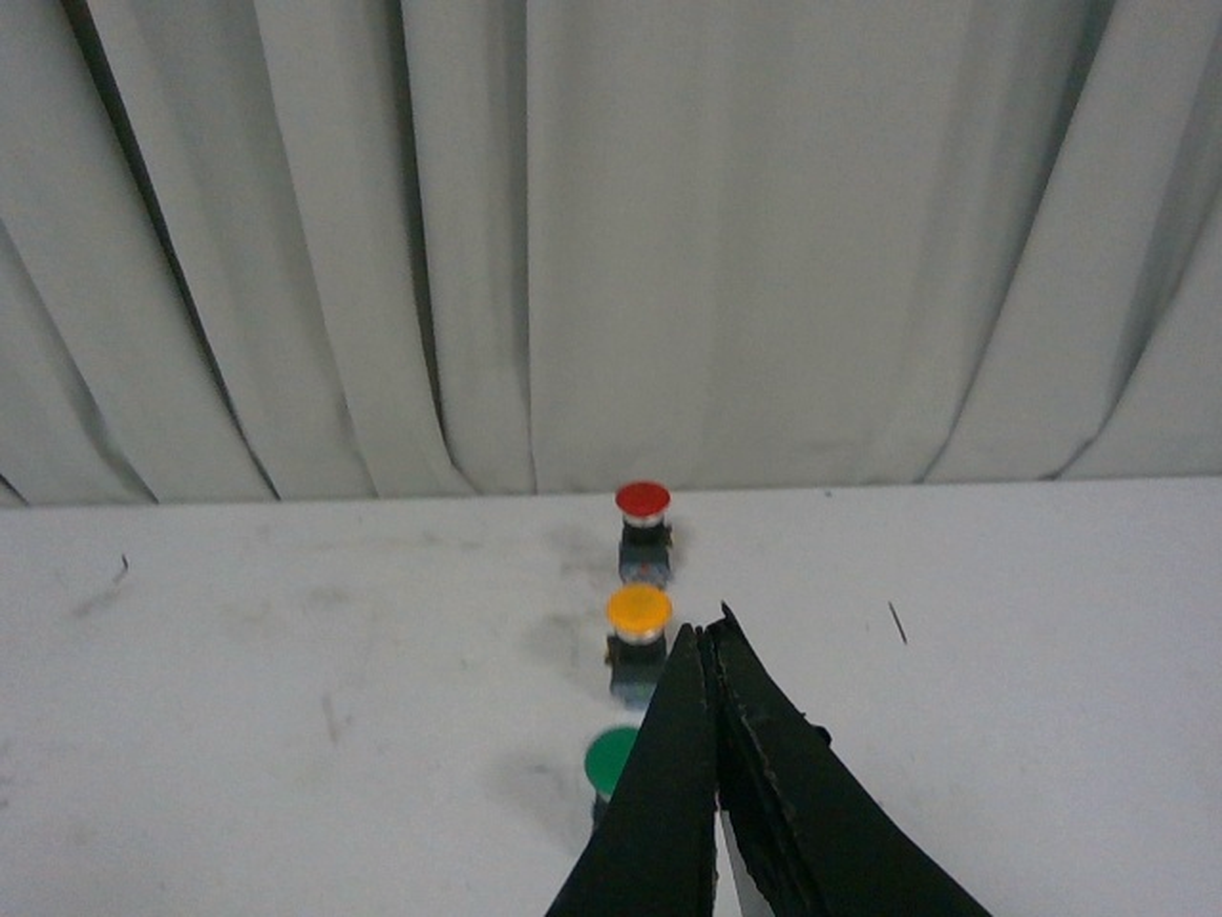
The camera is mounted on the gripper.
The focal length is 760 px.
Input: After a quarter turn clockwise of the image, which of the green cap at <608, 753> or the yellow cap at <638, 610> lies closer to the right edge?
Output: The yellow cap.
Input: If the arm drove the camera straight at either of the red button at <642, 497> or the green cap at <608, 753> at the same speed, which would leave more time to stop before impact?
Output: The red button.
